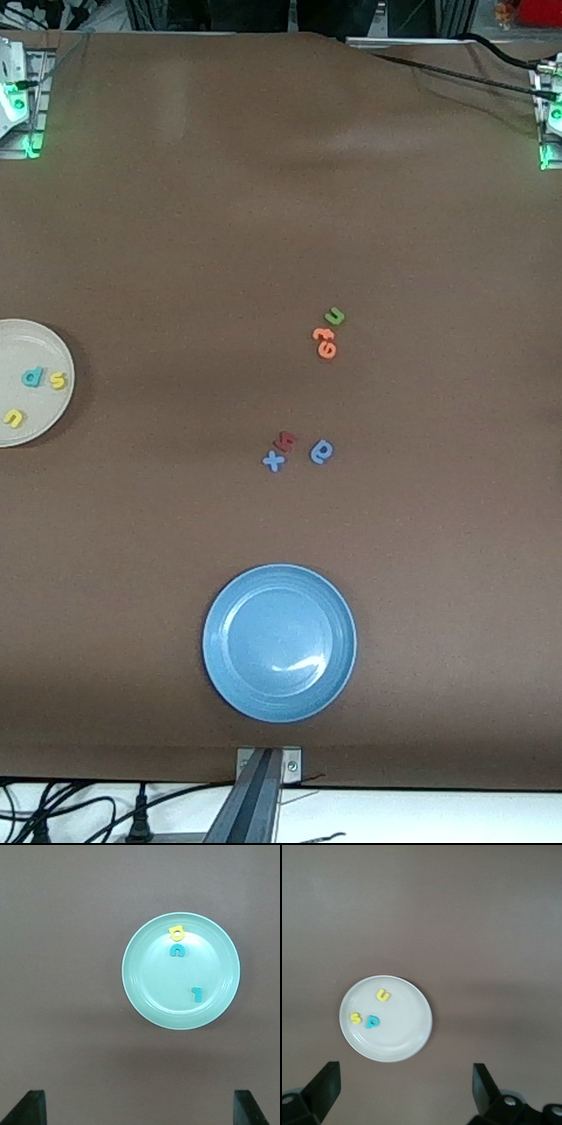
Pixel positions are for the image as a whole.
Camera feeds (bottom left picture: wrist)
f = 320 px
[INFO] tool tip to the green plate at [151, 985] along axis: 39 centimeters
